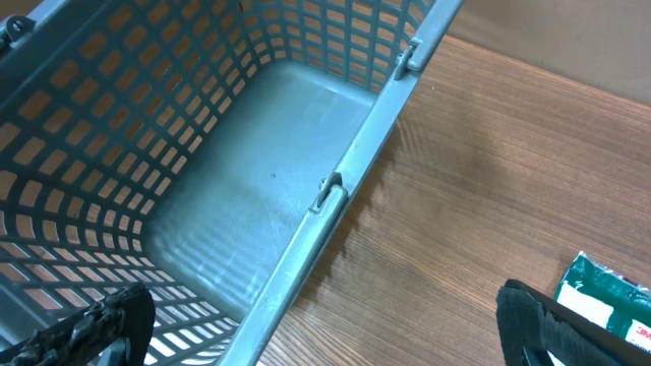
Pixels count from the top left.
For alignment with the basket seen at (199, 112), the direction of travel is left.
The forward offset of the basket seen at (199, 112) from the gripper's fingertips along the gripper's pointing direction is 0.37 m.
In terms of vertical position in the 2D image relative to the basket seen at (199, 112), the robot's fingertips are further down.
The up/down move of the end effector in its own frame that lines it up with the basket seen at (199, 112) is 0.04 m down.
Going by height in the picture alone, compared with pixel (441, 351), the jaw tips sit higher.
